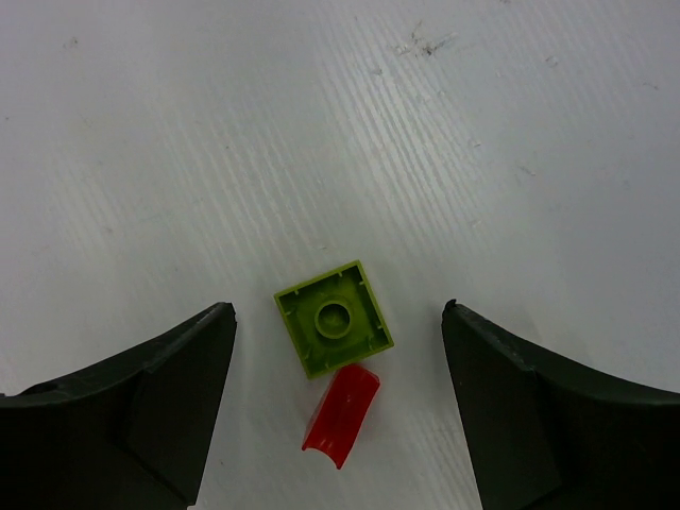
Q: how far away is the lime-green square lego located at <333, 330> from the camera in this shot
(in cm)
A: 14.6
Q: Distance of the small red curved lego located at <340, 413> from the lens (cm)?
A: 15.1
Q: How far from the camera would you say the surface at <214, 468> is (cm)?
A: 16.5
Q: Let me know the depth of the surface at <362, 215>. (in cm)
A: 16.2
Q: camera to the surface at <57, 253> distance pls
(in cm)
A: 16.6
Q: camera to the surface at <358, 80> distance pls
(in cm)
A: 16.1
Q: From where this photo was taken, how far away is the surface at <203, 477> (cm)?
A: 16.5
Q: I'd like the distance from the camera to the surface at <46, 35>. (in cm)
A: 16.4
